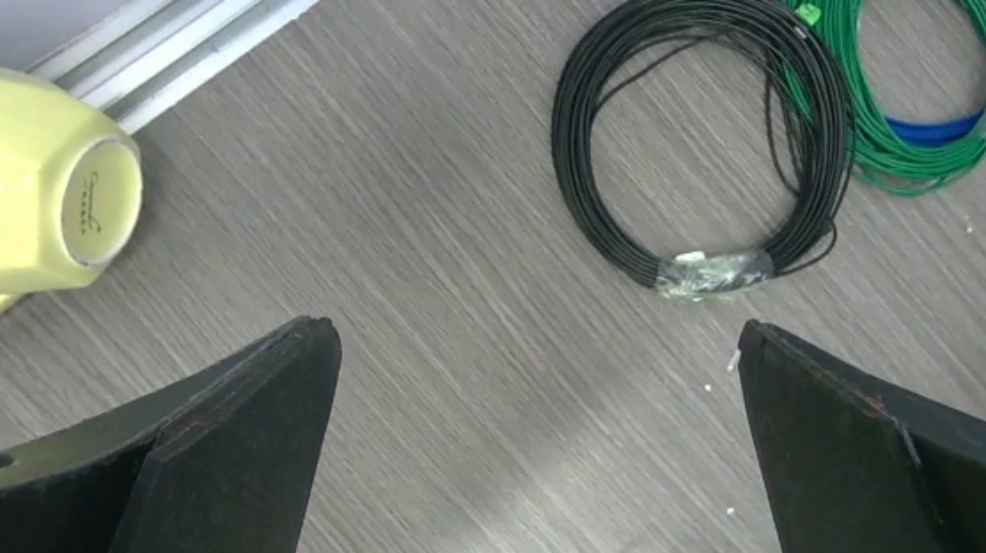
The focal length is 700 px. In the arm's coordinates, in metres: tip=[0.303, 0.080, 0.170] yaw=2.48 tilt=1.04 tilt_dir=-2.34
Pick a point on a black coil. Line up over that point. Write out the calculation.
Black coil: at (683, 15)
Spot straight below the gripper: (475, 352)
Offset right in the image: about 0.093 m
Offset up in the image: about 0.155 m
Image right, in the arm's axes = (cos(yaw), sin(yaw)) = (cos(2.48), sin(2.48)) = (-0.789, 0.614)
Image up, in the arm's axes = (-sin(yaw), cos(yaw)) = (-0.614, -0.789)
Move = offset right * image right + offset up * image up = 0.093 * (-0.789, 0.614) + 0.155 * (-0.614, -0.789) = (-0.169, -0.065) m
Goal = tip + move = (0.303, 0.080) + (-0.169, -0.065) = (0.134, 0.015) m
Distance to move = sqrt((-0.169)^2 + (-0.065)^2) = 0.181 m
Lined up before the move (within 0.02 m)? 0.181 >= 0.02, so no
